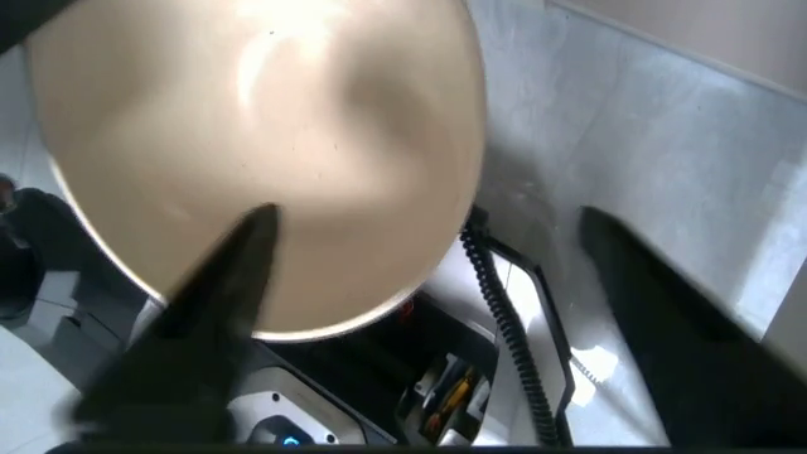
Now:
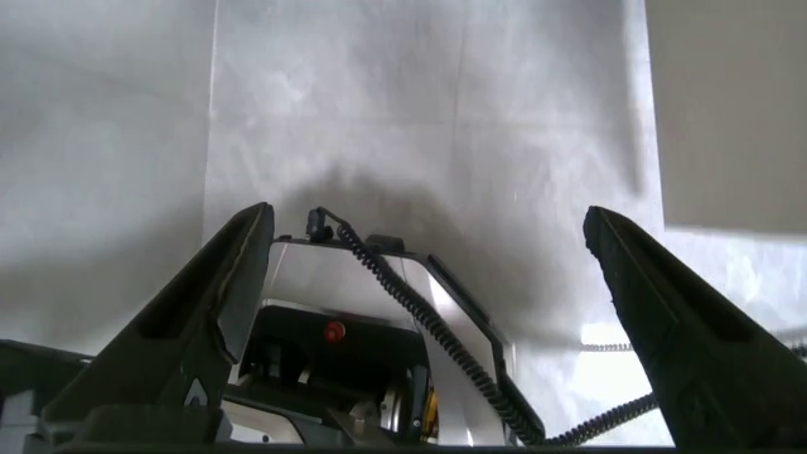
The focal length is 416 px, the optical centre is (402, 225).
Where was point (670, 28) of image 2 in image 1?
out of view
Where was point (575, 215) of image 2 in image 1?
[621, 354]
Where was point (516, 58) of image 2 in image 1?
[641, 168]
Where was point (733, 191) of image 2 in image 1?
out of view
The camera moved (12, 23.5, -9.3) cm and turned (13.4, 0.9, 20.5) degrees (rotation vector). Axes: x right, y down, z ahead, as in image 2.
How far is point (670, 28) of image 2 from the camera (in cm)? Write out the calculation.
Same point in image 1: out of view, so can't triangulate
Depth by eye ≈ 48.2 cm
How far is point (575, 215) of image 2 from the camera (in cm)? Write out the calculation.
Same point in image 1: (621, 354)
Lens distortion: small
With the camera's turn undone = (621, 354) rotated by (-13.4, -0.9, -20.5) degrees = (682, 372)
Parallax in y = 372 - 215 = 157 px
Pixels from centre = 372 - 225 = 147 px
Depth = (focal length · move down - pixels from centre · move ahead) / parallax = (416 · 23.5 - 147 · (-9.3)) / 157 = (9776 - (-1367.1)) / 157 = 11143.1 / 157 = 71.0 cm
